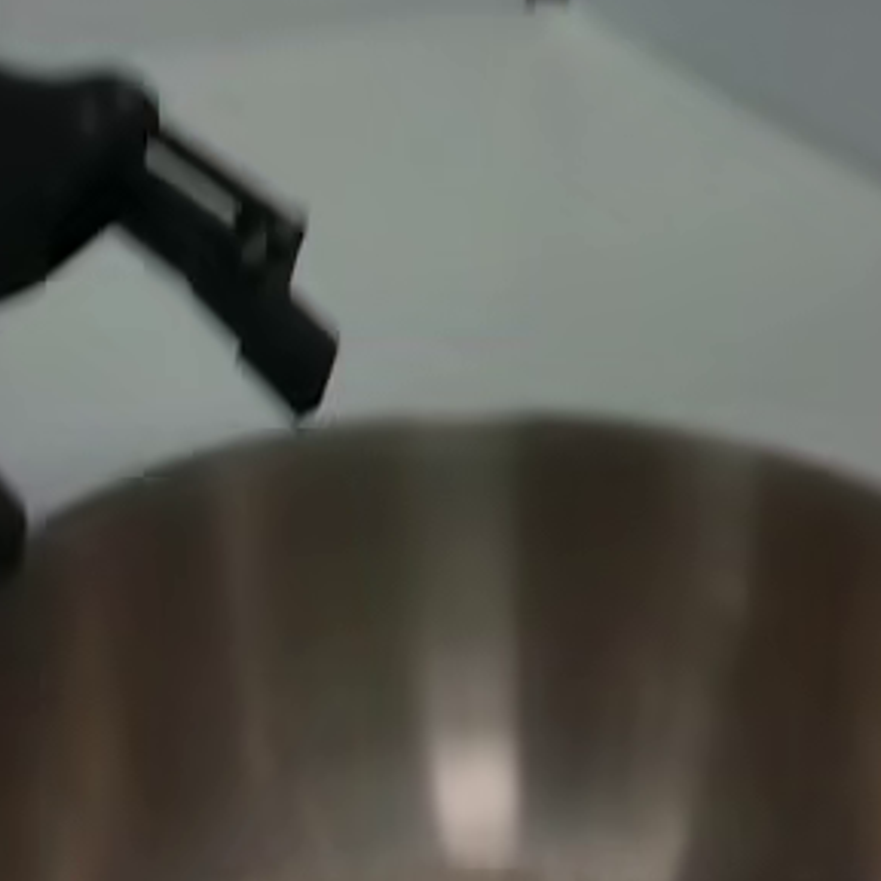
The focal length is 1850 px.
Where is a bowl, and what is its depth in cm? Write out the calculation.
Location: (702, 677)
Endpoints: (518, 423), (518, 870)
Size in the image = 870 - 423 = 447 px
Physical size ≈ 9.0 cm
Depth = focal length · physical size / size in the image = 1850 · 9.0 / 447 = 37.2 cm
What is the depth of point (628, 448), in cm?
37.4
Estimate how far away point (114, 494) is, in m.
0.36
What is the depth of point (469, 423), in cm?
38.1
